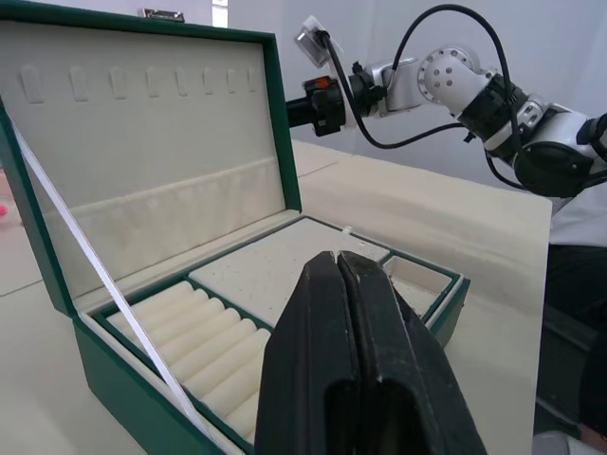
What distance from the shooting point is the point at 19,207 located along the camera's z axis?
7.97 inches

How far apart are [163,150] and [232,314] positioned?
0.131m

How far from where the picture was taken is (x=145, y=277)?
0.821 ft

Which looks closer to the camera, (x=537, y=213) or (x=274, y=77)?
(x=274, y=77)

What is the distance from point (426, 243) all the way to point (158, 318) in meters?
0.337

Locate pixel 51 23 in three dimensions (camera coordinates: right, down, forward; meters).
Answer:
(-0.139, -0.112, 0.205)

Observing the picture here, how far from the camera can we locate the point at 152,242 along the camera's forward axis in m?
0.270

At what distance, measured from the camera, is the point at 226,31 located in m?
0.293

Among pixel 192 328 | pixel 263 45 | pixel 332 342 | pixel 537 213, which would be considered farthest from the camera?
pixel 537 213

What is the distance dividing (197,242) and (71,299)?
3.88 inches

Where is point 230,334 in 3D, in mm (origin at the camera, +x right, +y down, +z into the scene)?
(-41, 62, 213)

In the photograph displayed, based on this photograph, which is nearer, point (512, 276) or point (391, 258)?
point (391, 258)

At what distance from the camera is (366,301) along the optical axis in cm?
6.9

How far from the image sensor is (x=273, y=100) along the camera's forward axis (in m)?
0.343

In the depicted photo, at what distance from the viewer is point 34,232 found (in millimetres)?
202

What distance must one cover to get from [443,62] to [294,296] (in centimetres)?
35.6

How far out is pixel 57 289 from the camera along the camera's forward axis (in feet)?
0.679
